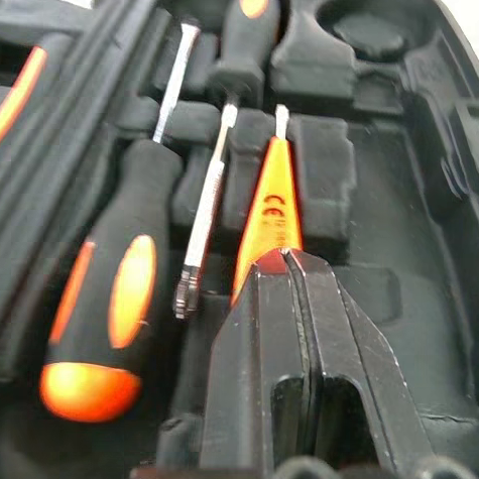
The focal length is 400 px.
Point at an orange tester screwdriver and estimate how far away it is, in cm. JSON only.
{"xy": [271, 227], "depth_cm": 11.1}
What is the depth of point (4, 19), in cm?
16.5
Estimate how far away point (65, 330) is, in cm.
9.0
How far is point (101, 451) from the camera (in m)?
0.088
